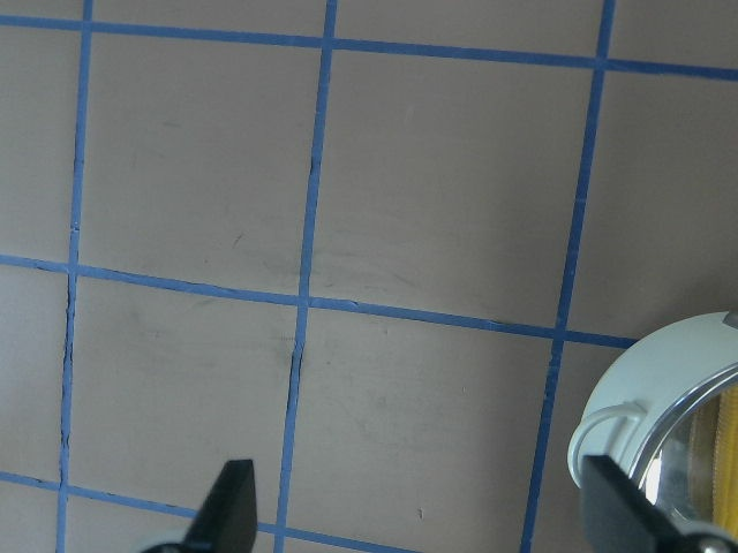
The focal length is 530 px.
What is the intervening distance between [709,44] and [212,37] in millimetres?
434

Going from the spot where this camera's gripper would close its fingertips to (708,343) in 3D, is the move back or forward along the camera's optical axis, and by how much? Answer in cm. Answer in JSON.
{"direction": "forward", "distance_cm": 21.8}

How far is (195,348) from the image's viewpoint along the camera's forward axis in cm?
53.0

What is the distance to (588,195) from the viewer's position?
46.7 centimetres

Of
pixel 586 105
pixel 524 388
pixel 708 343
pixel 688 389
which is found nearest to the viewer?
pixel 688 389

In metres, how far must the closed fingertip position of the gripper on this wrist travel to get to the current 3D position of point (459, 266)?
0.341

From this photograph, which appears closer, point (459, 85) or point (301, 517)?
point (459, 85)

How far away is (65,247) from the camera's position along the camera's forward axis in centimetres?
53.7

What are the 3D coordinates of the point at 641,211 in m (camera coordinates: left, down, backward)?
(-0.233, -0.056, -0.464)

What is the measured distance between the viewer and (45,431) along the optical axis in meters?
0.562

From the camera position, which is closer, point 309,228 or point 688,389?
point 688,389

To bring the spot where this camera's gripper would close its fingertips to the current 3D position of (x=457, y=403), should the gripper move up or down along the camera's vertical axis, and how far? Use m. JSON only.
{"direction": "down", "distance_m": 0.062}

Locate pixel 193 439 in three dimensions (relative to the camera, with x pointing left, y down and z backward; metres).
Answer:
(0.183, 0.166, -0.540)

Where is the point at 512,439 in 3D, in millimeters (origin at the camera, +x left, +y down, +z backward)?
(-129, 153, -498)

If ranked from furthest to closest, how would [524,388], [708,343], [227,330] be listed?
[227,330], [524,388], [708,343]

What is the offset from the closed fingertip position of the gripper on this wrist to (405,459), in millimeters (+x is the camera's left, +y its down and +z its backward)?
(-18, 118, -353)

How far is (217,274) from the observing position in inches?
20.42

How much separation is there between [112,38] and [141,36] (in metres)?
0.030

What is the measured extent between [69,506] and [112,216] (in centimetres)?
31.6

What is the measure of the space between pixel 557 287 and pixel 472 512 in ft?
0.752

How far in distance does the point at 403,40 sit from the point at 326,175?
137 millimetres

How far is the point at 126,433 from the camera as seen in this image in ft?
1.804

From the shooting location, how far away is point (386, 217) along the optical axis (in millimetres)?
492

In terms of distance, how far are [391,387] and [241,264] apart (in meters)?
0.186

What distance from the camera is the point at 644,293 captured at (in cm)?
47.0

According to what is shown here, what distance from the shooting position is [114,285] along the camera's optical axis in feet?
1.752

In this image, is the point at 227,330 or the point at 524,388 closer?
the point at 524,388
